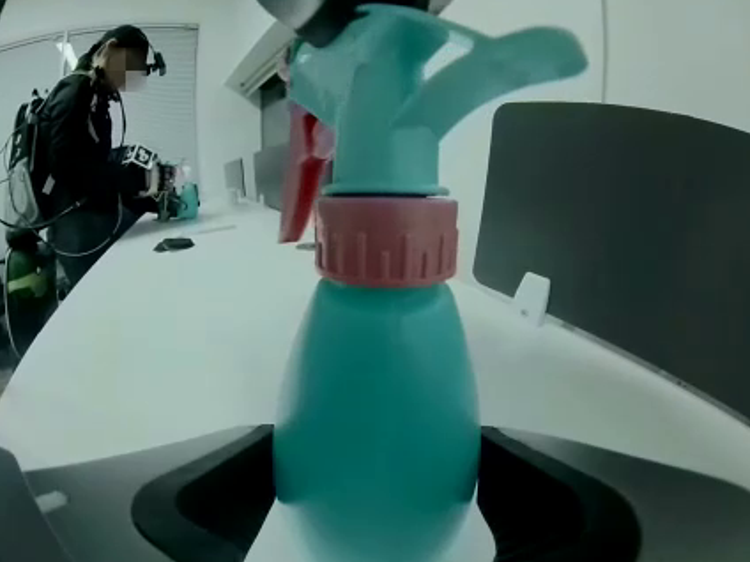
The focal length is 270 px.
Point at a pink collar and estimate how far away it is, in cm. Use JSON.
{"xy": [388, 239], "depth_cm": 6.5}
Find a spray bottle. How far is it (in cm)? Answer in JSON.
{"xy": [377, 368], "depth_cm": 6.8}
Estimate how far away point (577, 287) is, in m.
0.25
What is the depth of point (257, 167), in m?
1.07
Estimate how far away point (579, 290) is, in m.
0.25
